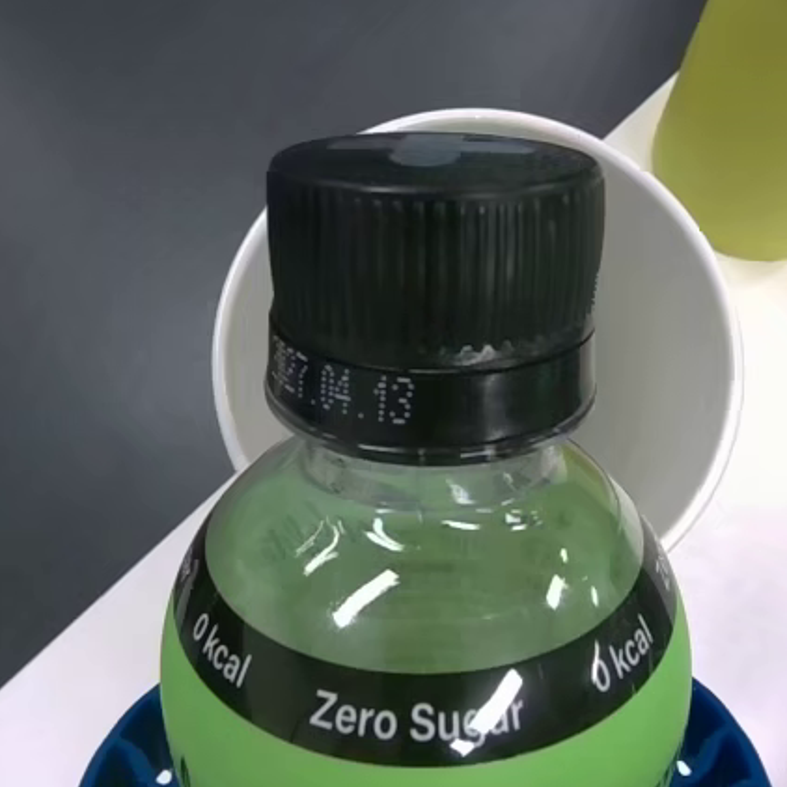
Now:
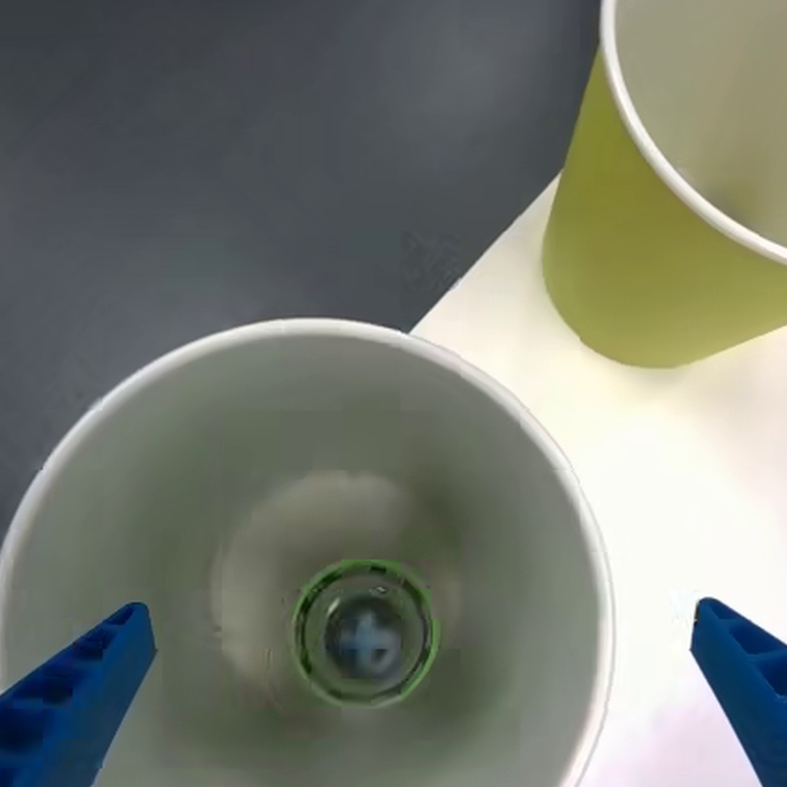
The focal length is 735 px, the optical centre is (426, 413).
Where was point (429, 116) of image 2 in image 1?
[522, 67]
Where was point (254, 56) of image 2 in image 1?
[355, 3]
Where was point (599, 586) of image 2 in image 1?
[737, 350]
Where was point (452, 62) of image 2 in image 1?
[547, 15]
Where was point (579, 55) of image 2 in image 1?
[673, 12]
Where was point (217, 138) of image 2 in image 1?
[316, 80]
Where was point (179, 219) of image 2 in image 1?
[278, 155]
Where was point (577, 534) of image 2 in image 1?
[718, 311]
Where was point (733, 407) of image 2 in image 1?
out of view
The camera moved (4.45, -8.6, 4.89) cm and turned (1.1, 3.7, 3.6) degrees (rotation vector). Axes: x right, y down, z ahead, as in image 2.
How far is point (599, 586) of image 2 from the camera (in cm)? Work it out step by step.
In image 1: (737, 350)
Lens distortion: small
Without the rotation = (737, 350) rotated by (-1.1, -3.7, -3.6) degrees = (678, 348)
Parallax in y = 348 − 586 = -238 px
Pixels from centre = 348 − 413 = -65 px
Depth = (focal length × move down − pixels from centre × move ahead) / parallax = (735 × (-8.6) − (-65) × 4.89) / (-238) = (-6321 − (-317.85)) / (-238) = -6003.15 / (-238) = 25.2 cm
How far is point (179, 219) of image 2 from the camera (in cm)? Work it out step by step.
In image 1: (278, 155)
Lens distortion: small
Without the rotation = (278, 155) rotated by (-1.1, -3.7, -3.6) degrees = (213, 178)
Parallax in y = 178 − 219 = -41 px
Pixels from centre = 178 − 413 = -235 px
Depth = (focal length × move down − pixels from centre × move ahead) / parallax = (735 × (-8.6) − (-235) × 4.89) / (-41) = (-6321 − (-1149.15)) / (-41) = -5171.85 / (-41) = 126.1 cm
